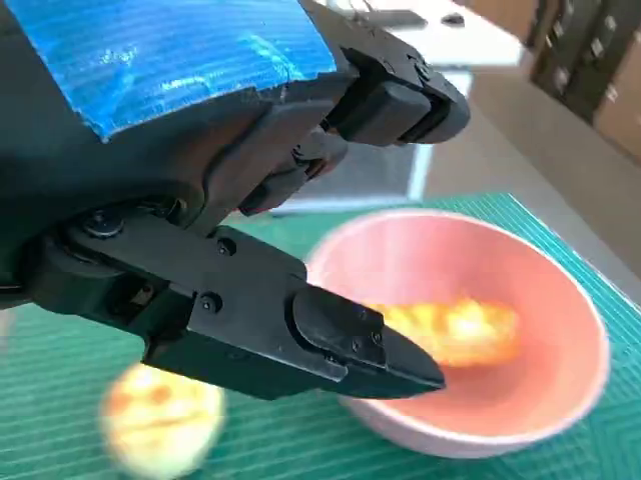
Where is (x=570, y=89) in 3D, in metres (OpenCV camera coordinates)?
(1.622, -0.990, 2.511)

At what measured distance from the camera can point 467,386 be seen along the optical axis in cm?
29.2

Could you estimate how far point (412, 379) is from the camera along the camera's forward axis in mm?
94

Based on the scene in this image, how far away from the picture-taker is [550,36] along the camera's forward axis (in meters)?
2.669

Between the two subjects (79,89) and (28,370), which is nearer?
(79,89)

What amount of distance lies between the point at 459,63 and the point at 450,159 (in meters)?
1.022

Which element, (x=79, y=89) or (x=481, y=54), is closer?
(x=79, y=89)

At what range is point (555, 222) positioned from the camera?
164.0cm

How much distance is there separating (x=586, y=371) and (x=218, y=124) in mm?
267

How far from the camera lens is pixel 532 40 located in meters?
2.854

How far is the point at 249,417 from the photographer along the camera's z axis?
0.293 m

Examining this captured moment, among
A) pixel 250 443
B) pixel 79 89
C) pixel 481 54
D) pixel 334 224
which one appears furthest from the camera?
pixel 481 54

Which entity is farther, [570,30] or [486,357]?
[570,30]

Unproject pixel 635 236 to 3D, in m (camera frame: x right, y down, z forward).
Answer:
(1.276, -0.024, 1.569)

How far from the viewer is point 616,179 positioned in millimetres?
1905

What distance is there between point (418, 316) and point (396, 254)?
68mm

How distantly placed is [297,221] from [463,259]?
214 millimetres

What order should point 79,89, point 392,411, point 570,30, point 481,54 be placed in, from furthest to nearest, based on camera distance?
point 570,30, point 481,54, point 392,411, point 79,89

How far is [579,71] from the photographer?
2.436 metres

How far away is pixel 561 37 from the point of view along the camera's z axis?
2568mm

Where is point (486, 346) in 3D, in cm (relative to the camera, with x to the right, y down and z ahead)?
(12.4, 7.7, 28.9)

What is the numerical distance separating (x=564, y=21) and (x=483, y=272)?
302.7 centimetres

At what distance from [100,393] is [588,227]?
184.9cm
